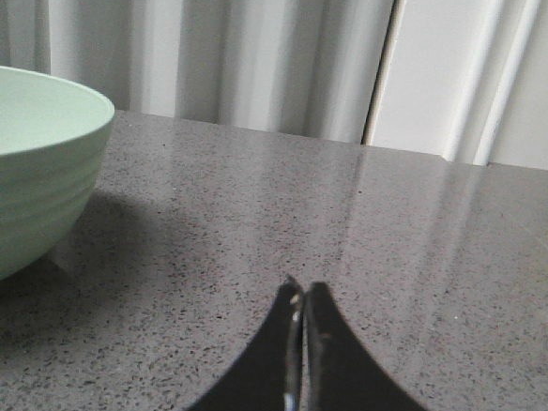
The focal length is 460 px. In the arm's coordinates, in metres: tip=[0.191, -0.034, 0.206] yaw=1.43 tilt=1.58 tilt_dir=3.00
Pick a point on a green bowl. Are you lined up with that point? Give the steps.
Green bowl: pixel (37, 161)
Where the gripper would land, going straight down: below the picture
Offset right in the picture ≈ -0.111 m
Offset up in the picture ≈ 0.088 m
Picture right, in the arm's axes = (cos(yaw), sin(yaw)) = (cos(1.43), sin(1.43)) = (0.140, 0.990)
Picture up, in the arm's axes = (-sin(yaw), cos(yaw)) = (-0.990, 0.140)
Move = offset right × picture right + offset up × picture up = -0.111 × (0.140, 0.990) + 0.088 × (-0.990, 0.140) = (-0.103, -0.098) m
Target = tip + move = (0.191, -0.034) + (-0.103, -0.098) = (0.088, -0.132) m
Distance to move = √((-0.103)² + (-0.098)²) = 0.142 m
Lined up (within 0.02 m)? 0.142 ≥ 0.02, so no
